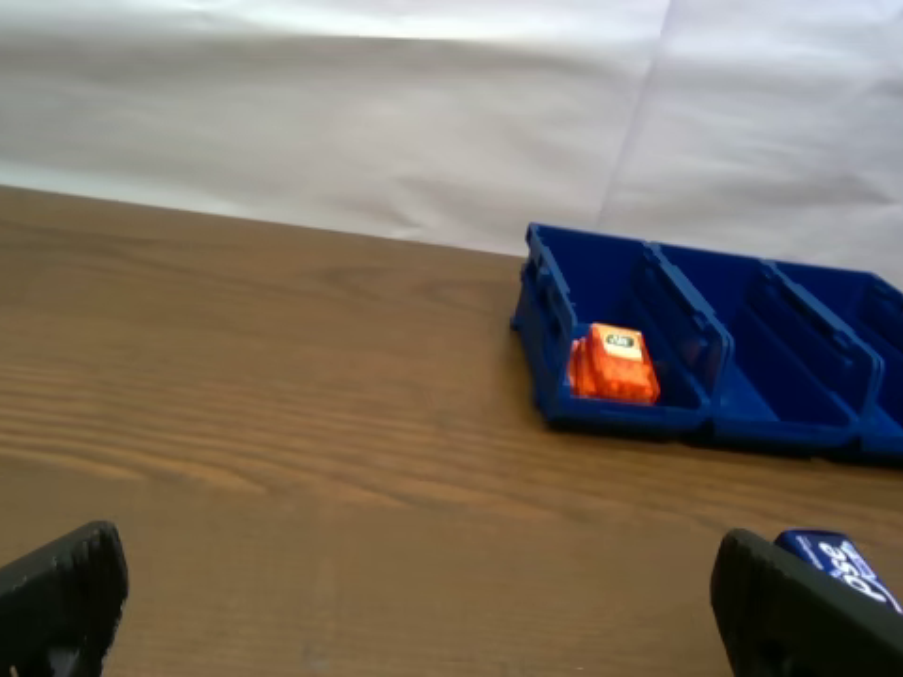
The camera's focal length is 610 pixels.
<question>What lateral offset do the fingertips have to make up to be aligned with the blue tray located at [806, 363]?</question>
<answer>That's 25.9 cm to the right.</answer>
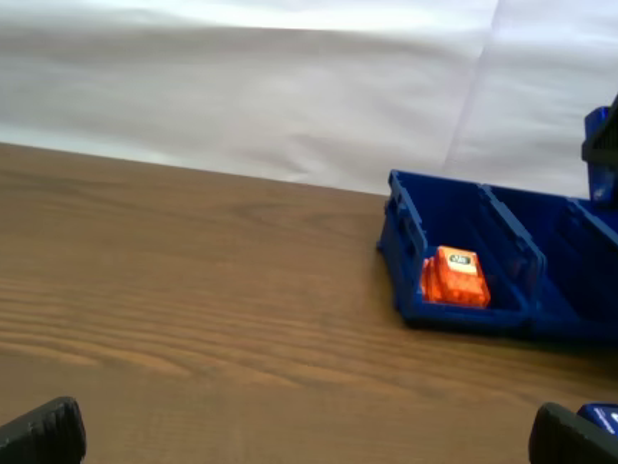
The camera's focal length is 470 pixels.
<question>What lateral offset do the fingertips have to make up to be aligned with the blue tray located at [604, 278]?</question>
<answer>That's 25.9 cm to the right.</answer>
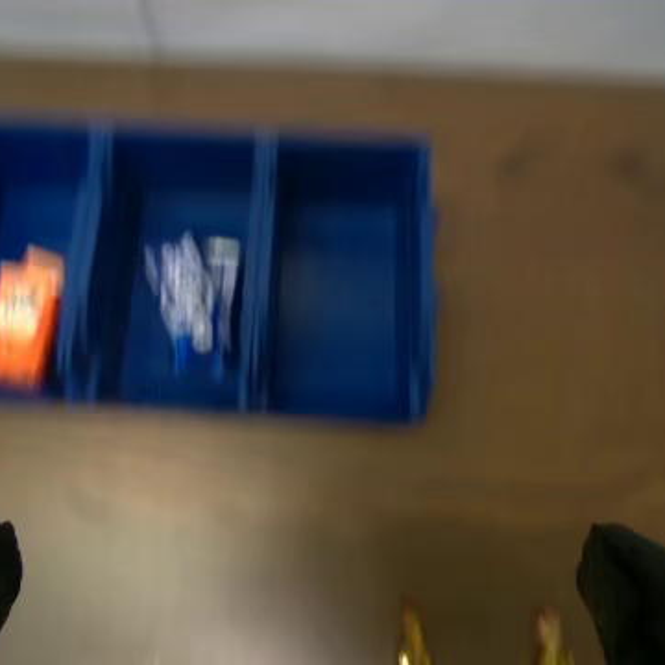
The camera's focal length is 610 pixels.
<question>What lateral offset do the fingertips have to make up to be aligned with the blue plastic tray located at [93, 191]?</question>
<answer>That's 12.5 cm to the left.</answer>
